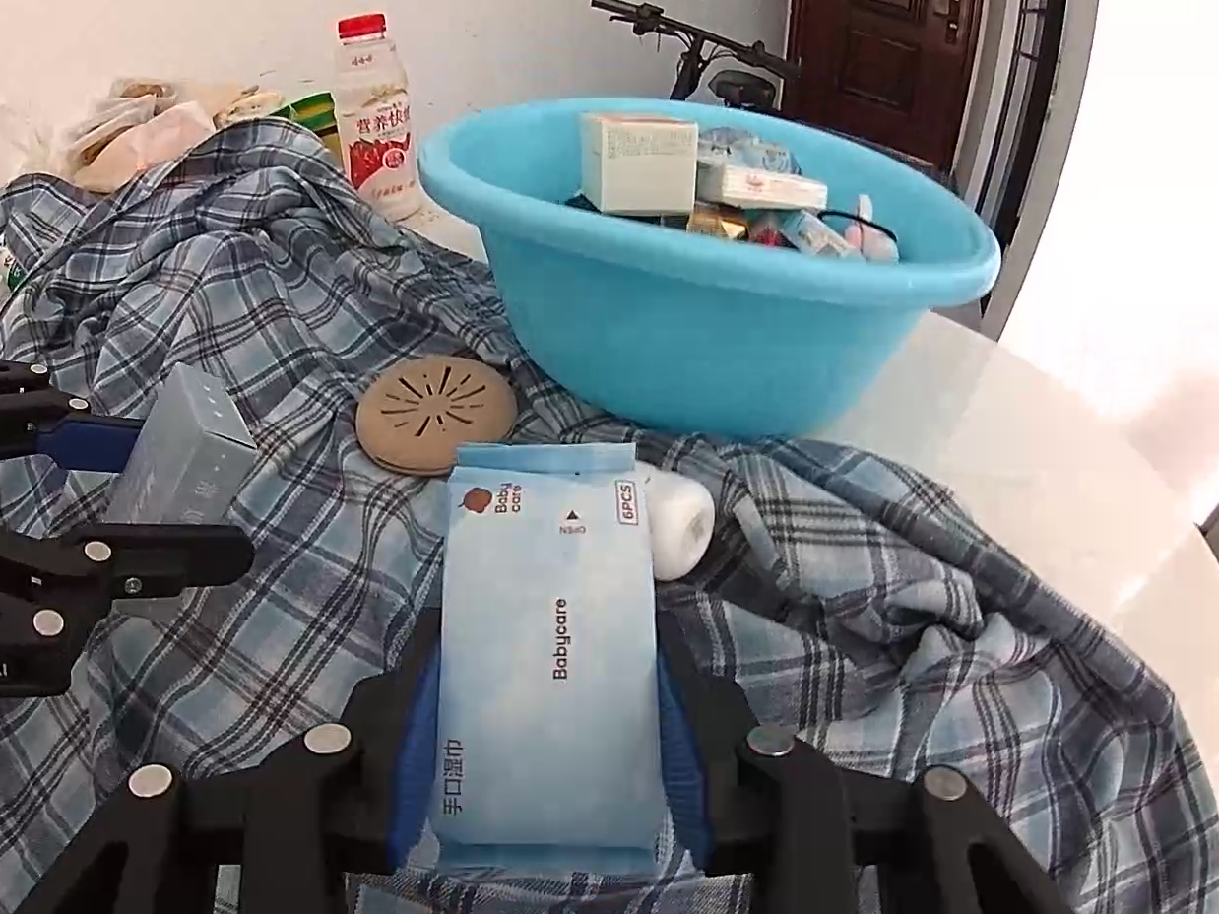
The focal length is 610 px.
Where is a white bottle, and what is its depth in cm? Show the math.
Pixel: (680, 520)
Edges: (672, 471), (690, 570)
Size in pixels = √((690 - 672)² + (570 - 471)²) = 101 px
Actual size ≈ 3.6 cm
Distance from the camera = focal length × actual size / size in pixels = 610 × 3.6 / 101 = 21.7 cm
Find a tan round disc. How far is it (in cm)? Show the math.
Pixel: (436, 414)
Edges: (364, 452), (499, 373)
Size in pixels = √((499 - 364)² + (452 - 373)²) = 156 px
Actual size ≈ 8.1 cm
Distance from the camera = focal length × actual size / size in pixels = 610 × 8.1 / 156 = 31.7 cm
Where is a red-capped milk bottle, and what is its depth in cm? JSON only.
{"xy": [375, 118], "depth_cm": 42.3}
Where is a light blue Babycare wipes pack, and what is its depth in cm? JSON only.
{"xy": [549, 658], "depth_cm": 10.2}
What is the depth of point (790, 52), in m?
2.98
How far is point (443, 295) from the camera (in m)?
0.36
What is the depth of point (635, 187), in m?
0.32
